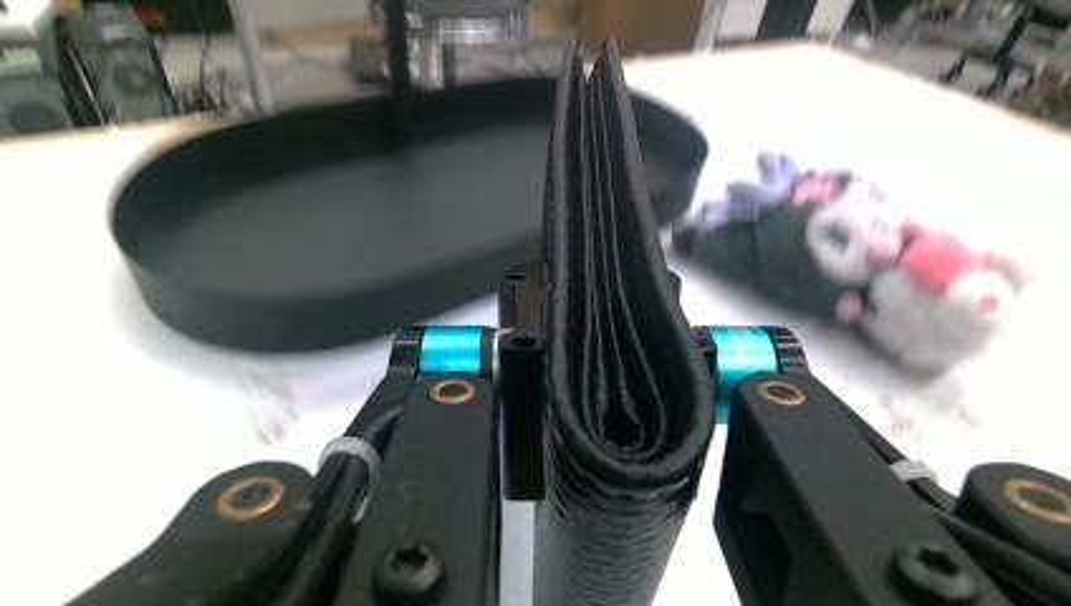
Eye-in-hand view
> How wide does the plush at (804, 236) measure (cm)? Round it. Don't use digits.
Six centimetres
